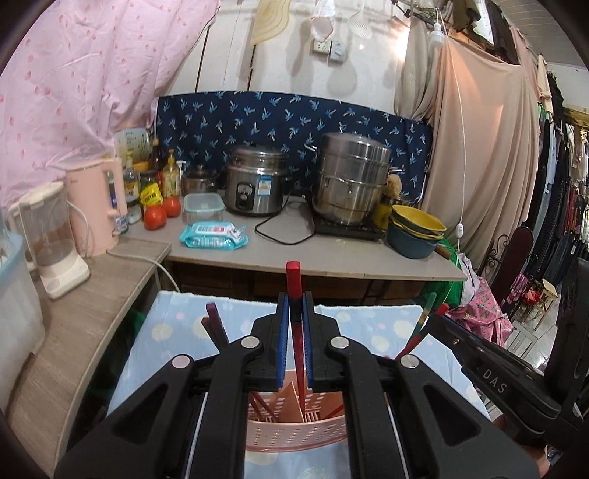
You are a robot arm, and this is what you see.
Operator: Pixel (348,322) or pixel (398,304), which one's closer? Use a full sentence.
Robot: Looking at pixel (398,304) and pixel (348,322), what sits nearer the lens is pixel (348,322).
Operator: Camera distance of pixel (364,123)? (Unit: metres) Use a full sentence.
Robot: Along the camera's viewing axis, pixel (364,123) is 0.979 m out.
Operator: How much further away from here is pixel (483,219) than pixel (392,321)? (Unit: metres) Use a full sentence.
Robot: Relative to pixel (392,321), pixel (483,219) is further back by 0.495 m.
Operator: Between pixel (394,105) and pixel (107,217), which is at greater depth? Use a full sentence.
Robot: Of the pair pixel (394,105) and pixel (107,217), the one farther out is pixel (394,105).
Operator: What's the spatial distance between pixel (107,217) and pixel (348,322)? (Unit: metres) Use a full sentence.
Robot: Pixel (348,322) lies at a distance from pixel (107,217) of about 0.672 m.
